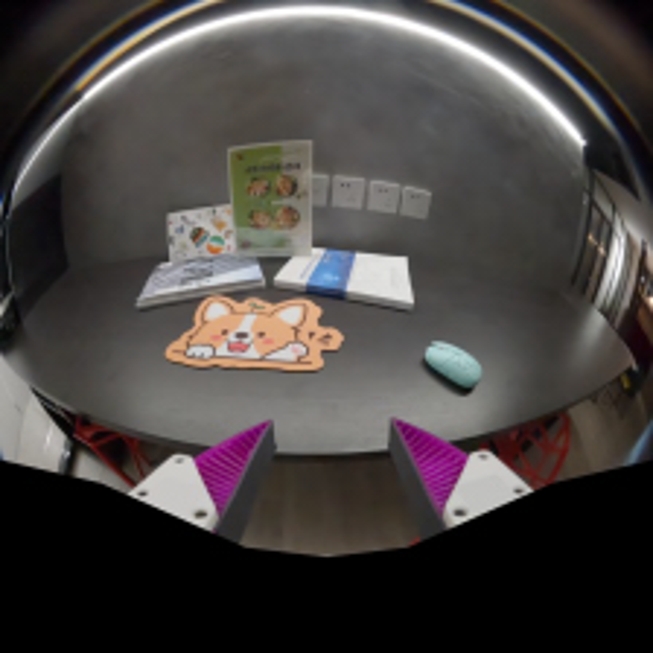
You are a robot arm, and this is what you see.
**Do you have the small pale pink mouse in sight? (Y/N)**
N

**Find out if the small teal mouse is farther than 20 cm from the camera
(Y/N)**
Y

